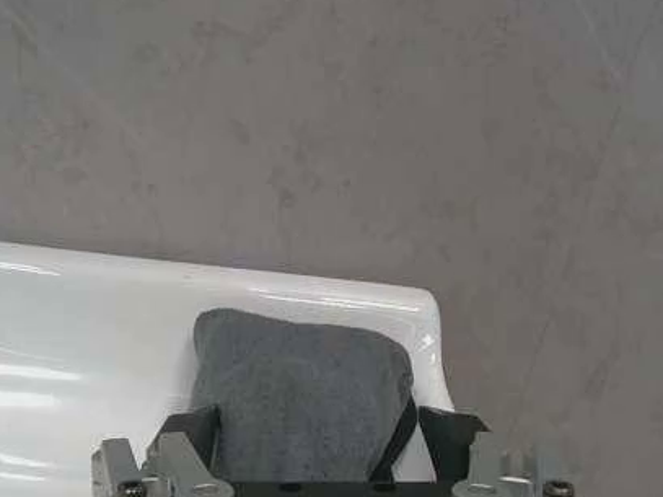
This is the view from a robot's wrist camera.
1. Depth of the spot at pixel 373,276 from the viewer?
33.6 centimetres
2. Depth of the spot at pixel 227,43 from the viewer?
28.1 centimetres
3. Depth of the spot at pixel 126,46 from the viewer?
27.4 centimetres
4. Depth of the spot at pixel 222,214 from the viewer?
30.8 centimetres
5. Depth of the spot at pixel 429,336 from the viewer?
30.6 centimetres
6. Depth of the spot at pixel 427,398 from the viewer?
28.3 centimetres
